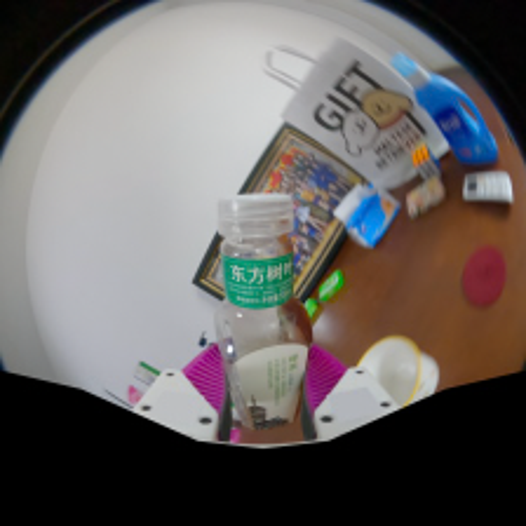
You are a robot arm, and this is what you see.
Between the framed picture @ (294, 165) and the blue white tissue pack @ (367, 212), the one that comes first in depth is the blue white tissue pack.
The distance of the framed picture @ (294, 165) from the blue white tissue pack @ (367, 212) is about 10.7 in.
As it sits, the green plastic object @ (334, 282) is 0.9 in tall.
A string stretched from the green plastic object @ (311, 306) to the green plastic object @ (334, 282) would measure 4.1 in.
